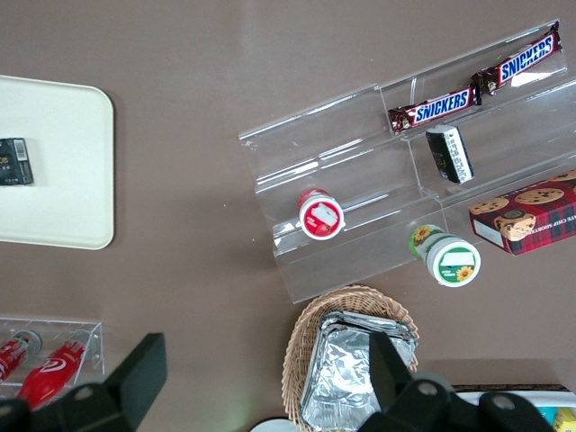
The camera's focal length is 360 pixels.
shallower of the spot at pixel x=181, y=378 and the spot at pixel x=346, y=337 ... the spot at pixel x=346, y=337
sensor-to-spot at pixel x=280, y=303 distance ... 64 centimeters
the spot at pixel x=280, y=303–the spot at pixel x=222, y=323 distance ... 11 centimeters
